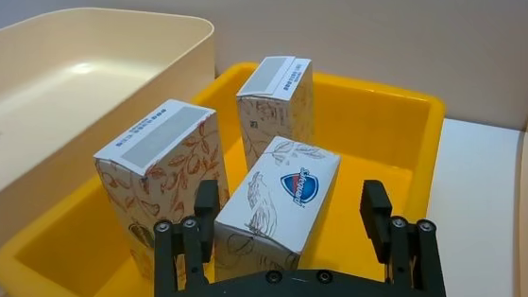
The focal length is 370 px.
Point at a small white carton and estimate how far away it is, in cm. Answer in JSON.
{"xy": [264, 225], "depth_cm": 14.0}
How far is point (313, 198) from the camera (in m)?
0.153
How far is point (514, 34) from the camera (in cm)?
32.4
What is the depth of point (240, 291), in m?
0.117
